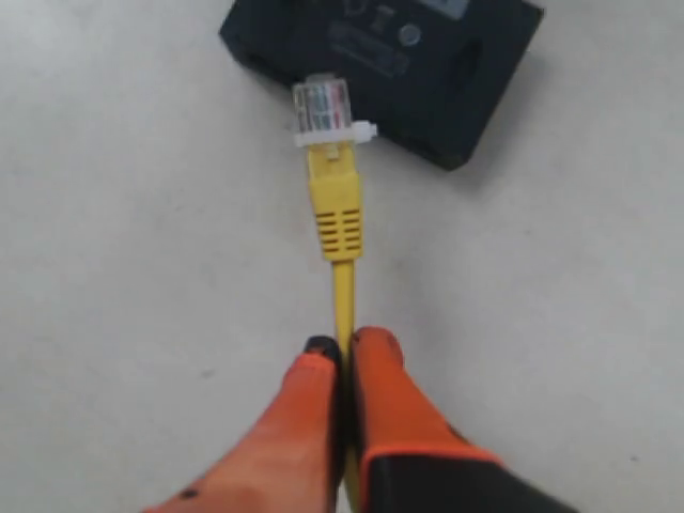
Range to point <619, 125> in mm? 187
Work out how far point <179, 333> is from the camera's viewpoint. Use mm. 176
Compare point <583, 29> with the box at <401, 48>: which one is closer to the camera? box at <401, 48>
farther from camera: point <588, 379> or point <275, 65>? point <588, 379>
